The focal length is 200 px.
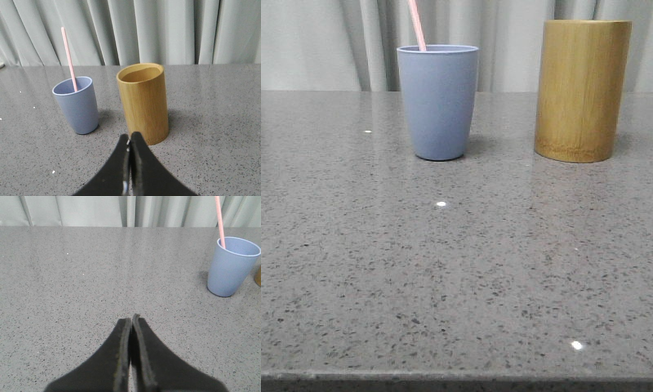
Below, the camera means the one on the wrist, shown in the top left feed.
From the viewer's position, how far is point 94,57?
0.79 m

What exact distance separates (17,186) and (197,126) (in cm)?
33.4

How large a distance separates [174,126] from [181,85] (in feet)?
0.57

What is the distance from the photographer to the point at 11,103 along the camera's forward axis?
2.042ft

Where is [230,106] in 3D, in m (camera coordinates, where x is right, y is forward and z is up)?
(0.216, 0.429, -0.029)

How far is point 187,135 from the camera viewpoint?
37.2 cm

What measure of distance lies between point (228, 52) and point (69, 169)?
0.54 metres

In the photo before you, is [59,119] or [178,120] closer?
[178,120]

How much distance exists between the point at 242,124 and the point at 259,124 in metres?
0.03

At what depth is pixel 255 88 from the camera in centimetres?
47.4

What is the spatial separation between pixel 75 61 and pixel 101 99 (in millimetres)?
346

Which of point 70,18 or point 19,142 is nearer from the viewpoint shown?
point 19,142

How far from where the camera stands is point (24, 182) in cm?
33.8

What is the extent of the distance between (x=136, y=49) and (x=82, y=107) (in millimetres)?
428

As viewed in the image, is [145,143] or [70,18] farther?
[70,18]

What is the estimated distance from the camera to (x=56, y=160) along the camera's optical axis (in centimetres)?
37.2

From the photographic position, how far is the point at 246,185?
0.27 meters

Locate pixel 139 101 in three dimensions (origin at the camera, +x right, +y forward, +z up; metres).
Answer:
(0.017, 0.319, -0.014)

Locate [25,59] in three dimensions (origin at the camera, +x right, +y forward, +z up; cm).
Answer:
(-47.2, 92.0, 15.4)

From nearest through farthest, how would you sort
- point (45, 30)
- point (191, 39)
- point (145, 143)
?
point (145, 143) → point (191, 39) → point (45, 30)

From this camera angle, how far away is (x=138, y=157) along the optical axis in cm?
8.5

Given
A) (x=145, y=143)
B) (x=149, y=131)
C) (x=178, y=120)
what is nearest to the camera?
(x=145, y=143)

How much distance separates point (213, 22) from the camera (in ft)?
1.89
